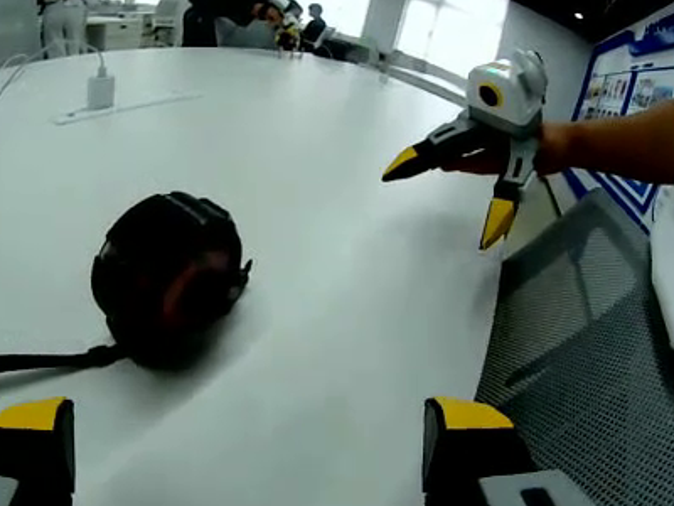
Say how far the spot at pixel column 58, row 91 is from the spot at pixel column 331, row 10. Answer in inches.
About 219.2 inches.

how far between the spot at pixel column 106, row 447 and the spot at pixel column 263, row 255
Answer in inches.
About 7.5 inches.

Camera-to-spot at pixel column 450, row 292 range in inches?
About 12.9 inches.

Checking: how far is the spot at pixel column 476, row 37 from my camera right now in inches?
About 168.2 inches.

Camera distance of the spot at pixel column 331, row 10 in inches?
About 187.0 inches.

